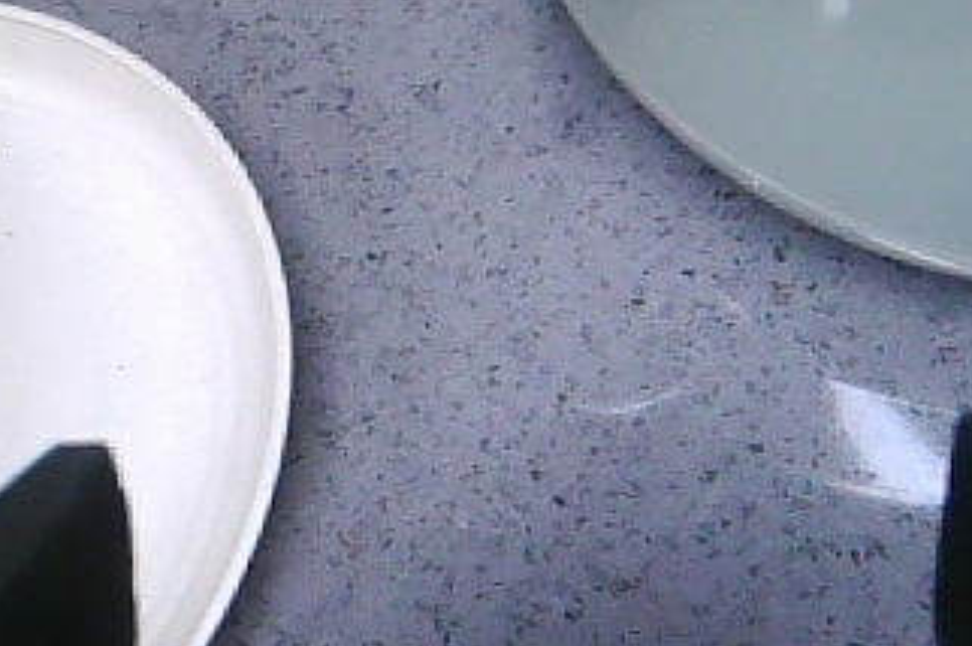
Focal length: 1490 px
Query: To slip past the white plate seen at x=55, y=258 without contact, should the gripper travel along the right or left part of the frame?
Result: right
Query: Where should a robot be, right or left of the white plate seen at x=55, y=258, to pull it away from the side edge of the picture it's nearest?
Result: right
